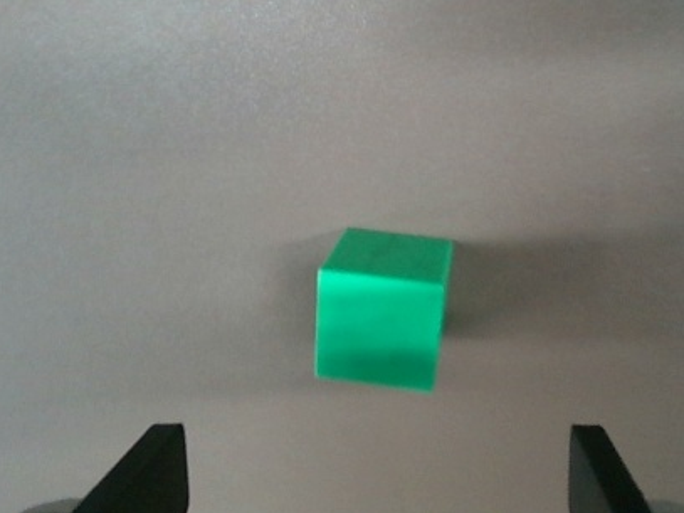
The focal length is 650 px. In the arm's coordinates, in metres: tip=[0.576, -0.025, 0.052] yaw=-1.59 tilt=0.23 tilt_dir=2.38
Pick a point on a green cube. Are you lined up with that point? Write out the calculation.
Green cube: pixel (384, 281)
Going straight down, the gripper lands at: (417, 359)
Gap right in the image: about -0.002 m
Gap up in the image: about 0.041 m
Image right, in the arm's axes = (cos(yaw), sin(yaw)) = (cos(-1.59), sin(-1.59)) = (-0.019, -1.000)
Image up, in the arm's axes = (-sin(yaw), cos(yaw)) = (1.000, -0.019)
Move = gap right * image right + gap up * image up = -0.002 * (-0.019, -1.000) + 0.041 * (1.000, -0.019) = (0.041, 0.001) m
Target = tip + move = (0.576, -0.025) + (0.041, 0.001) = (0.617, -0.024) m
Length of the move = sqrt(0.041^2 + 0.001^2) = 0.041 m
Lined up (within 0.02 m)? 0.041 >= 0.02, so no
